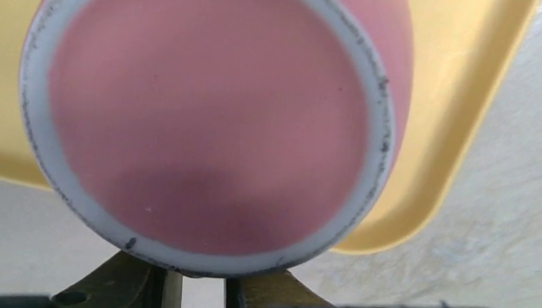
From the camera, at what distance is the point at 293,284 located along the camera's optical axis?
3.25 inches

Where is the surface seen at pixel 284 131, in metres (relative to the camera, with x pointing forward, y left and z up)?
(0.065, -0.002, 0.003)

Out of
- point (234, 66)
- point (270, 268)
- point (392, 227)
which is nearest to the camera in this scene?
point (234, 66)

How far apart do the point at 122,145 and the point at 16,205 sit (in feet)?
0.508

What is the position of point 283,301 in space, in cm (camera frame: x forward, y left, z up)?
(7.3, -0.2, -2.5)

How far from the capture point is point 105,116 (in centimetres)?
6.7

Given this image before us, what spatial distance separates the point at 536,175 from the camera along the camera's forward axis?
0.201 meters

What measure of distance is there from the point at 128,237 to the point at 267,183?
0.029 meters

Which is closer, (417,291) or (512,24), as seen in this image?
(512,24)

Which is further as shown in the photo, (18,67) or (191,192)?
(18,67)

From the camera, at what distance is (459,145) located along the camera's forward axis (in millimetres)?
183

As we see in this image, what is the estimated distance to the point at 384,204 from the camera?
20.0 cm

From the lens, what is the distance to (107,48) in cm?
6.1

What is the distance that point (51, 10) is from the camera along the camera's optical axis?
5.9cm

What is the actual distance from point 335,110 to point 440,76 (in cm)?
13.1

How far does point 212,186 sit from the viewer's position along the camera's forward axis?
2.84 inches

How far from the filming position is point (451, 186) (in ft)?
0.660

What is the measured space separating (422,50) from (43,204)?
0.178 metres

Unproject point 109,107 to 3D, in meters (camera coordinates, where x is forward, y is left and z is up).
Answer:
(0.066, 0.026, 0.008)

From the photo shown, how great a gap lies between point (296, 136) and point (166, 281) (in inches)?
1.87

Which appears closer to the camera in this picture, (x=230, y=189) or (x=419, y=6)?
(x=230, y=189)

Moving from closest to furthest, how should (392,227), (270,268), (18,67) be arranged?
(270,268)
(18,67)
(392,227)

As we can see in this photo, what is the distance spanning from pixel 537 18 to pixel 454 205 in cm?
8.4
